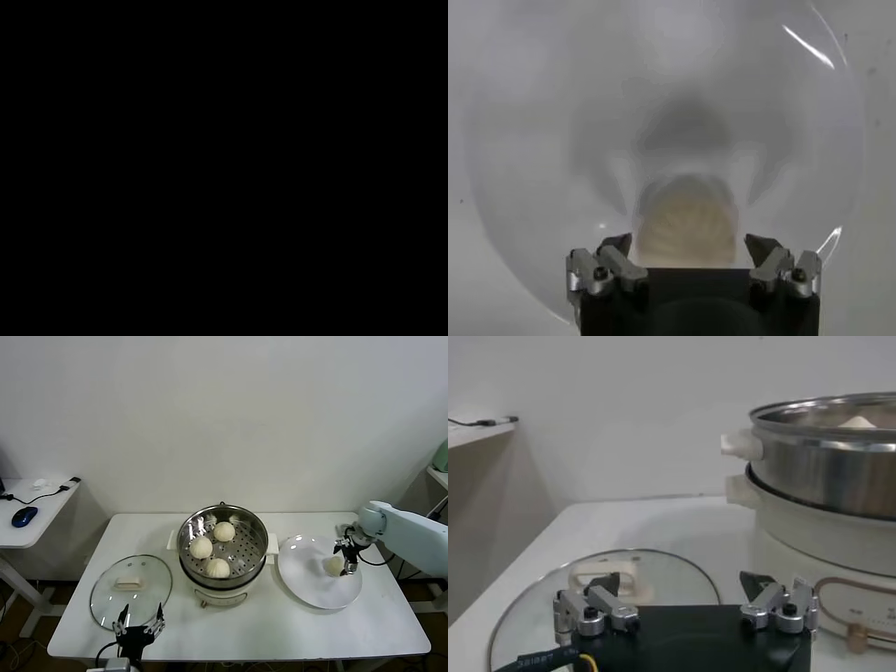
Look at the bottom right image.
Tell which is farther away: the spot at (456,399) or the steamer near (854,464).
spot at (456,399)
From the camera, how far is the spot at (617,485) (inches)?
28.7
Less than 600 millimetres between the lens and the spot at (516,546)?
no
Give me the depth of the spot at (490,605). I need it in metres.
0.416
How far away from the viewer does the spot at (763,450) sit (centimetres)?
32.6
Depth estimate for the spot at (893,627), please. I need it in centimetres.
27.8
